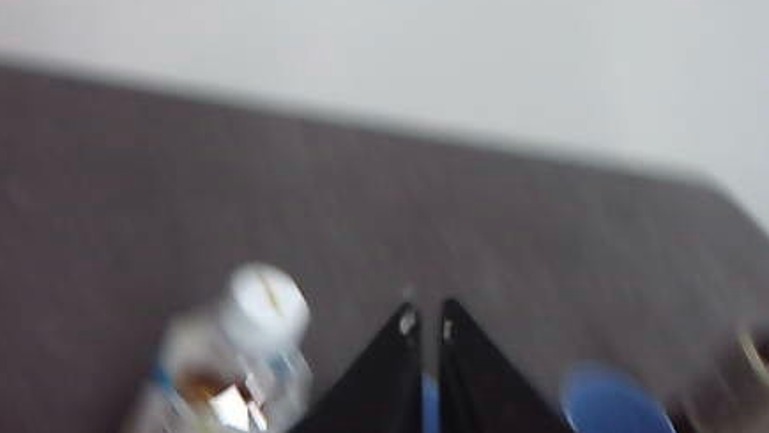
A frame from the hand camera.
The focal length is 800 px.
Q: How much more must the gripper move forward for its fingers to be level with the bottle near (227,389), in m? Number only.
A: 0.161
Q: in gripper frame, up/down to the bottle near (227,389), in m?
A: down: 0.138
Q: Must the end effector translate rightward to align with the bottle near (227,389)? True or false?
A: False.
